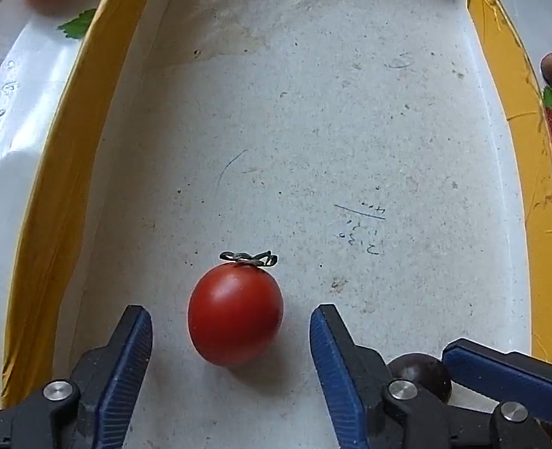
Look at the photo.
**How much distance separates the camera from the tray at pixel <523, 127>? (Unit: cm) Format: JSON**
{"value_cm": 15.9}

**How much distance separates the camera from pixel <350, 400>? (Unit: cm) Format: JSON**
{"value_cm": 8.0}

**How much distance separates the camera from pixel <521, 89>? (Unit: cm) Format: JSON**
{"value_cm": 16.1}

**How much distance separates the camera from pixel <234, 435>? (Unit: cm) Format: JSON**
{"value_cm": 12.2}

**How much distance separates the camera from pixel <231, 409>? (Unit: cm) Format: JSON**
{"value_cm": 12.5}

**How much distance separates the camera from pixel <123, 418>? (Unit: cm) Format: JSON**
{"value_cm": 8.0}

